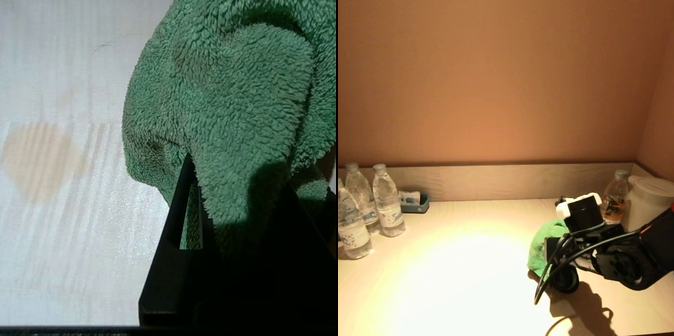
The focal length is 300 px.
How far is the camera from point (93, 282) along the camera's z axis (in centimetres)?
23.2

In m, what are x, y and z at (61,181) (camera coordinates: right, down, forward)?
(-0.084, 0.011, 0.254)

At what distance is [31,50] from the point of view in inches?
11.28

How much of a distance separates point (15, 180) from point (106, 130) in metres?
0.086

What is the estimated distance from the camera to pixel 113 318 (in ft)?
0.729

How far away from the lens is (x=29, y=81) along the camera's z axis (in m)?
0.281

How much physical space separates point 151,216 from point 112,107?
96 millimetres

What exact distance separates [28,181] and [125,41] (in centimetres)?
14.3

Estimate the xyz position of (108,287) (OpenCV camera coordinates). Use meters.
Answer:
(-0.043, 0.088, 0.228)

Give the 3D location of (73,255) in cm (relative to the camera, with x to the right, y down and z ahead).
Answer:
(-7.1, 6.7, 24.0)

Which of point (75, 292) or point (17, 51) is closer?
point (75, 292)

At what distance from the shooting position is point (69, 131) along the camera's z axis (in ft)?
0.857

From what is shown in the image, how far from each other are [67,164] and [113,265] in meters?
0.089

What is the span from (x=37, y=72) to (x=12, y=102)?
0.034 m

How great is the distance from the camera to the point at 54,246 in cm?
24.5

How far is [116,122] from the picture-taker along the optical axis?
25.2 cm

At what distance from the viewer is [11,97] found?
28.2 cm

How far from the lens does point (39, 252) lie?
0.247m

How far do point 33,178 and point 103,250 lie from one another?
8.5 centimetres

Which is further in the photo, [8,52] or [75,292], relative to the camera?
[8,52]
